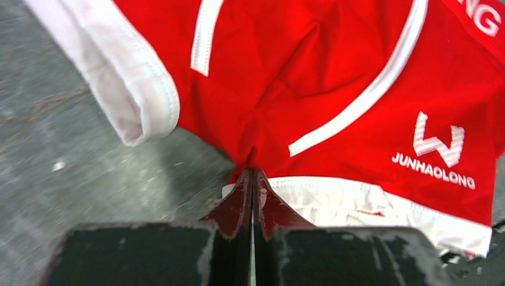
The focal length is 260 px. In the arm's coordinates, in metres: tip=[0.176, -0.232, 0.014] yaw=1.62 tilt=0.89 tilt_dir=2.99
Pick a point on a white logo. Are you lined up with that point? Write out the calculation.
White logo: at (425, 145)
Going straight down, the gripper lands at: (252, 175)
Offset right in the picture ≈ 0.121 m
Offset up in the picture ≈ 0.016 m
Picture right, in the arm's axes = (cos(yaw), sin(yaw)) = (cos(1.62), sin(1.62)) = (-0.049, 0.999)
Picture up, in the arm's axes = (-sin(yaw), cos(yaw)) = (-0.999, -0.049)
Move = offset right × picture right + offset up × picture up = 0.121 × (-0.049, 0.999) + 0.016 × (-0.999, -0.049) = (-0.022, 0.120) m
Goal = tip + move = (0.176, -0.232) + (-0.022, 0.120) = (0.154, -0.112) m
Distance to move = √((-0.022)² + 0.120²) = 0.122 m
Lined up (within 0.02 m)? 0.122 ≥ 0.02, so no
